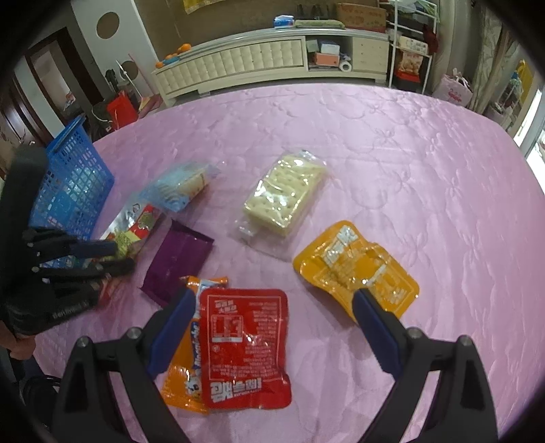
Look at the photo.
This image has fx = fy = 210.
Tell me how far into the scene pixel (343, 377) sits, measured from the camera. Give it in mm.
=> 113
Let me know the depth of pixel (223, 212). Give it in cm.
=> 19.5
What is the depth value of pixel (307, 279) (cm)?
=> 14.8
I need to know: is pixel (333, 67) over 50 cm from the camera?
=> Yes.
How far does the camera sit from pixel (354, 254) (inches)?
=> 6.0
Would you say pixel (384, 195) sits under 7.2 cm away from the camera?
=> No.
